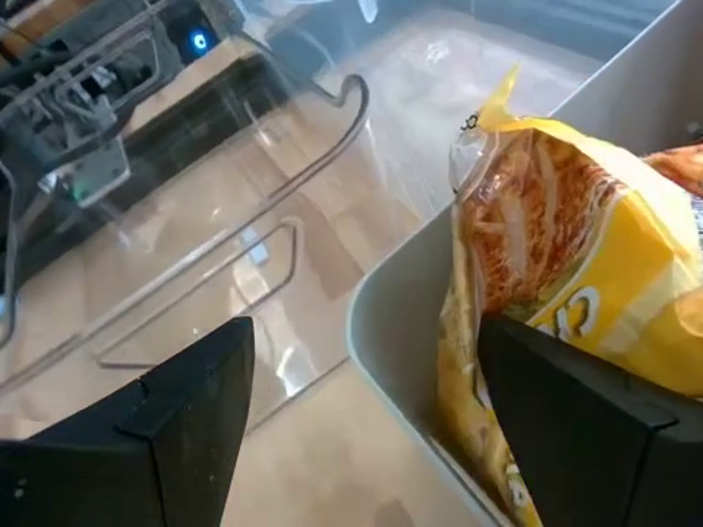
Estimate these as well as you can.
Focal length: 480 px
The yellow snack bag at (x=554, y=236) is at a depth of 96mm.
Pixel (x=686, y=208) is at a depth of 83mm.
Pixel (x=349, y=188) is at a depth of 287mm.
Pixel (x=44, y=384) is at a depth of 287mm.
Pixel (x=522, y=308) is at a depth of 102mm.
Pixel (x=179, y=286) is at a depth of 293mm.
